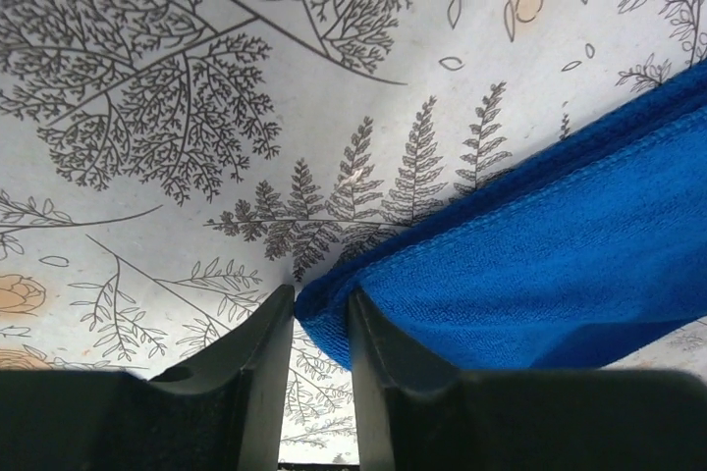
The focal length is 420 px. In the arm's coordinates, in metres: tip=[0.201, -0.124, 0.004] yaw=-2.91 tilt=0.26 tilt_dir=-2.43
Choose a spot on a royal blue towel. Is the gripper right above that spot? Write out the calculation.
Royal blue towel: pixel (566, 265)
Where the gripper would land: (319, 294)
Offset right in the picture ~ 0.091 m
Offset up in the picture ~ 0.003 m
Picture right, in the arm's axes = (cos(yaw), sin(yaw)) = (cos(-2.91), sin(-2.91)) = (-0.973, -0.230)
Picture up, in the arm's axes = (-sin(yaw), cos(yaw)) = (0.230, -0.973)
Move = offset right * picture right + offset up * picture up = 0.091 * (-0.973, -0.230) + 0.003 * (0.230, -0.973) = (-0.088, -0.024) m
New position = tip + move = (0.201, -0.124) + (-0.088, -0.024) = (0.113, -0.148) m
Length of the move = sqrt((-0.088)**2 + (-0.024)**2) = 0.091 m
Lined up (within 0.02 m)? 0.091 >= 0.02, so no
